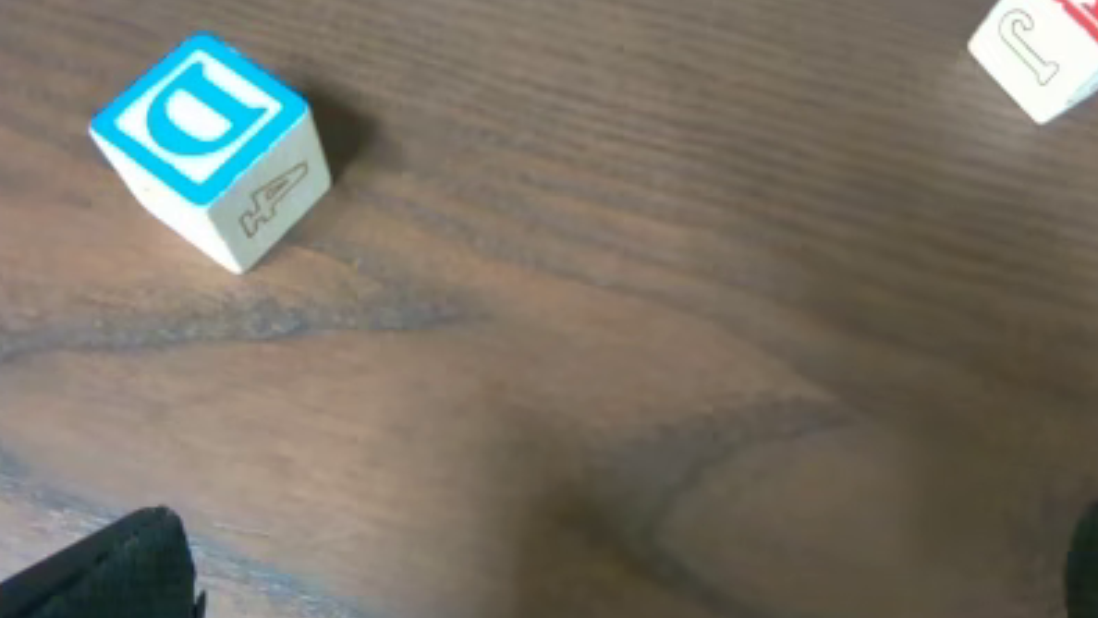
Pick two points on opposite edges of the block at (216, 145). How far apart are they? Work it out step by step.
Real span ≈ 4.0 cm
Edges: (146, 75), (295, 224)
Span in the image = √((295 - 146)² + (224 - 75)²) = 211 px
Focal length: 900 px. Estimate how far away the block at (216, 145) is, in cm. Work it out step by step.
Distance = focal length × real span / span in the image = 900 × 4.0 / 211 = 17.1 cm
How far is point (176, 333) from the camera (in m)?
0.18
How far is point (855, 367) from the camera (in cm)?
19.4
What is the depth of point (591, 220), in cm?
20.2
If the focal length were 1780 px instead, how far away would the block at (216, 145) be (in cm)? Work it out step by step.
Distance = focal length × real span / span in the image = 1780 × 4.0 / 211 = 33.7 cm
